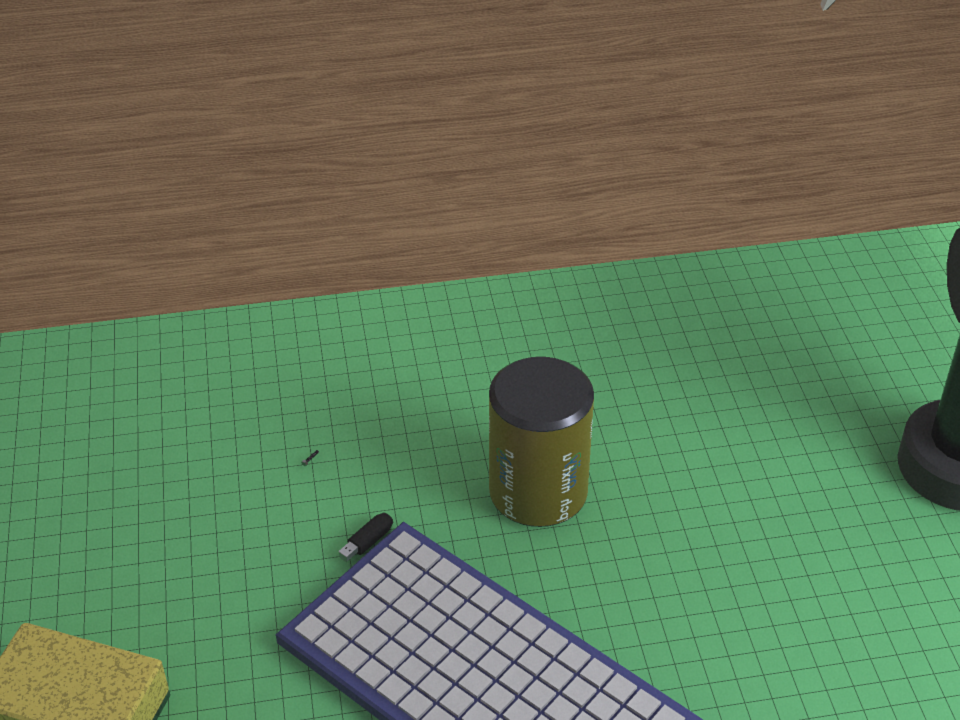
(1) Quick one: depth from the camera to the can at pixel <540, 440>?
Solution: 102.8 cm
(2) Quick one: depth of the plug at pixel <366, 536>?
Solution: 107.5 cm
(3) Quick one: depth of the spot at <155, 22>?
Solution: 340.2 cm
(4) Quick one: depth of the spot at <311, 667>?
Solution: 100.4 cm
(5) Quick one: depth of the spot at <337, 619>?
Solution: 102.0 cm
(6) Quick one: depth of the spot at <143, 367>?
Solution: 122.2 cm
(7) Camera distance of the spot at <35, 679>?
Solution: 95.7 cm
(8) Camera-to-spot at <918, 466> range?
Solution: 110.0 cm
